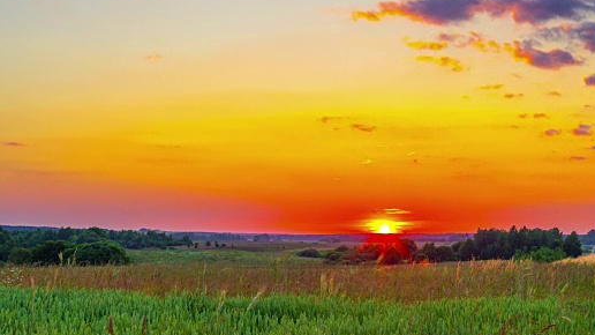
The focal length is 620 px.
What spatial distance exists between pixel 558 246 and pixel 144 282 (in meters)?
69.5

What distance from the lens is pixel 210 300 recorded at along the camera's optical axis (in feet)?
30.0

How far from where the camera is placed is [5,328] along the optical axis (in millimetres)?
7002

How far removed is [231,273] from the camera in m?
16.4

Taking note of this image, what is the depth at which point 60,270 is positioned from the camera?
17122 mm

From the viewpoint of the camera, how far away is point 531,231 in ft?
260

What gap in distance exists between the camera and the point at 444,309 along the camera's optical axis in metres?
8.84

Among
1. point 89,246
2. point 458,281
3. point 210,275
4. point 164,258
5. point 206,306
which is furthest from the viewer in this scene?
point 164,258

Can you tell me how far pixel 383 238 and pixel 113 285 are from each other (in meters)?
55.3

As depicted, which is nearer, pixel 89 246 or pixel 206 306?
pixel 206 306

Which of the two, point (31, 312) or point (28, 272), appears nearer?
point (31, 312)

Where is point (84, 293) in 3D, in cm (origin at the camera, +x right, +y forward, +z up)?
(-338, 994, -200)

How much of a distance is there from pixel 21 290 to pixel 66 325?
3.60 m

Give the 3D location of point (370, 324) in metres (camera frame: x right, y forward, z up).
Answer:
(0.88, 7.41, -1.87)

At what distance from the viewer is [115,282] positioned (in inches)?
521

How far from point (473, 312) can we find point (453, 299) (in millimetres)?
1884

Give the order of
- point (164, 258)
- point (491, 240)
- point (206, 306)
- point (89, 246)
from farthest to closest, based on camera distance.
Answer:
point (491, 240) > point (164, 258) > point (89, 246) > point (206, 306)

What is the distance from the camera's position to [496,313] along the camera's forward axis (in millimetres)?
8646

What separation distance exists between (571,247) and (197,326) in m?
75.1

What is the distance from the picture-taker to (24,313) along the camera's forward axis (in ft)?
26.7

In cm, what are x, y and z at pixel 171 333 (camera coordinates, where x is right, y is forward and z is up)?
(-140, 692, -183)

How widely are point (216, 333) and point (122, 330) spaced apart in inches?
44.4

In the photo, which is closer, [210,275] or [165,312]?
[165,312]
